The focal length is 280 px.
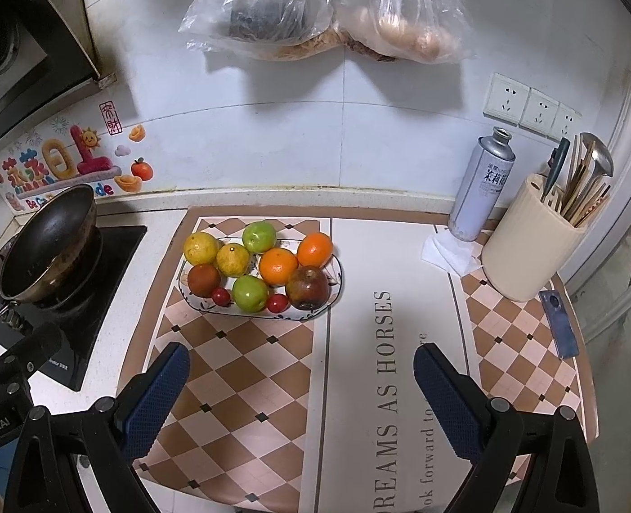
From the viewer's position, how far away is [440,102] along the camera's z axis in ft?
1.324

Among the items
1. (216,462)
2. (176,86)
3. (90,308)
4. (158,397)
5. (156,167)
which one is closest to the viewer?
(158,397)

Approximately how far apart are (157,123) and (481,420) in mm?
614

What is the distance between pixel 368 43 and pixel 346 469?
1.853ft

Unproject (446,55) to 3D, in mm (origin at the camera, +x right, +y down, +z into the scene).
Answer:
(174, -264, 263)

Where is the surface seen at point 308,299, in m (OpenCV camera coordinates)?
(-0.010, 0.062, 0.397)

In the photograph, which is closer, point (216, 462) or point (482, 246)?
point (216, 462)

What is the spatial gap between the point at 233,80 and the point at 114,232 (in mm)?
465

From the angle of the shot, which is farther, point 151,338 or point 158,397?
point 151,338

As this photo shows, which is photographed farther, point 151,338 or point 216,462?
point 151,338

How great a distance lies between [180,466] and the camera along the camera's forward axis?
271 millimetres

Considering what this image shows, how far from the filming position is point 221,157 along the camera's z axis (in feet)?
1.704

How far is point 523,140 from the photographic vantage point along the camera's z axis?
42.0 centimetres

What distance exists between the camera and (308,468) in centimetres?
28.6

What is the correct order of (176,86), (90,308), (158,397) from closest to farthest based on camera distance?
(158,397)
(176,86)
(90,308)

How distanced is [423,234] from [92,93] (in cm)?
69.4

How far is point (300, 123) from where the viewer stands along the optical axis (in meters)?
0.462

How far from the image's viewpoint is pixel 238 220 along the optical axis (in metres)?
0.576

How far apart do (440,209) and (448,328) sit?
289mm

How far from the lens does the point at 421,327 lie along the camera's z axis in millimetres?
419

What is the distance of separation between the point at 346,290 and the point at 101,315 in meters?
0.473

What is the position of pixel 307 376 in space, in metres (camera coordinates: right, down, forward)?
(-0.010, 0.171, 0.372)

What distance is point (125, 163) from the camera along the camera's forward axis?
1.676 ft
